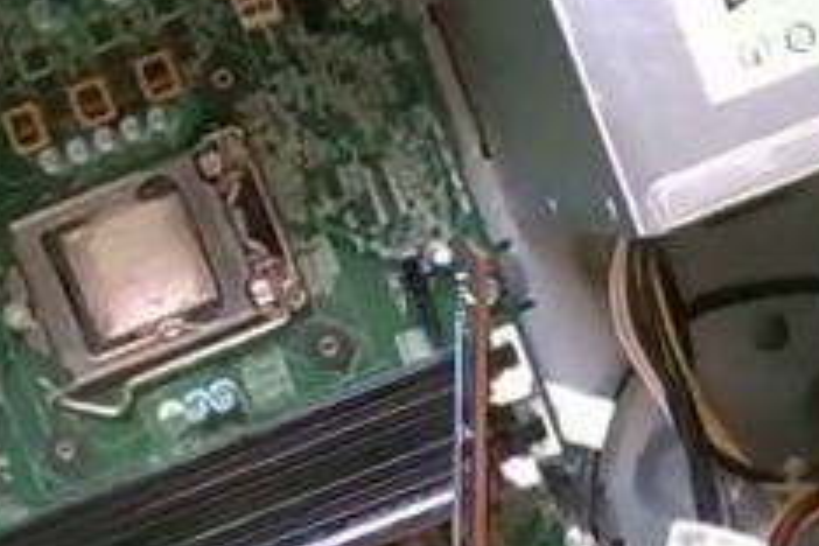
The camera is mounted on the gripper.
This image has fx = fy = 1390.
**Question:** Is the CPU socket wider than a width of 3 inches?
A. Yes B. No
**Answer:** B

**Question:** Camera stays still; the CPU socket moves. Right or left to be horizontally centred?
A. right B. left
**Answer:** A

